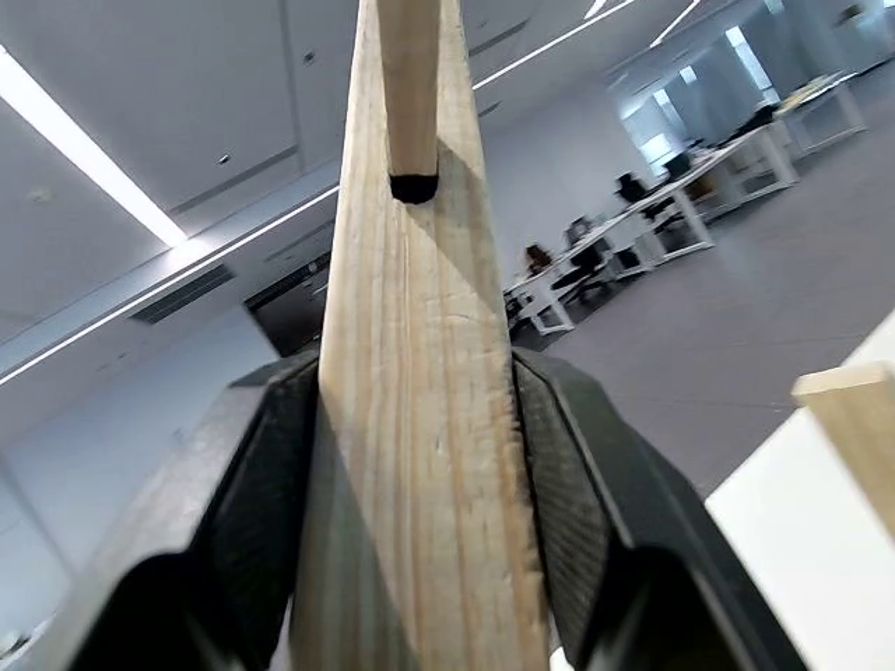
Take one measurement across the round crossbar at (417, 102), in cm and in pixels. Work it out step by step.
Real size ≈ 1.1 cm
Endpoints: (385, 102), (437, 102)
Size in the image = 437 − 385 = 52 px
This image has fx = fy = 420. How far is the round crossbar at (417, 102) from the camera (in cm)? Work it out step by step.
Depth = focal length × real size / size in the image = 420 × 1.1 / 52 = 8.9 cm
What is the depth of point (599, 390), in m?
0.070
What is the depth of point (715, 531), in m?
0.052
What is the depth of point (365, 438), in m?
0.081
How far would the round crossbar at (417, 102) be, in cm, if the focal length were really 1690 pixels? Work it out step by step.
Depth = focal length × real size / size in the image = 1690 × 1.1 / 52 = 35.8 cm
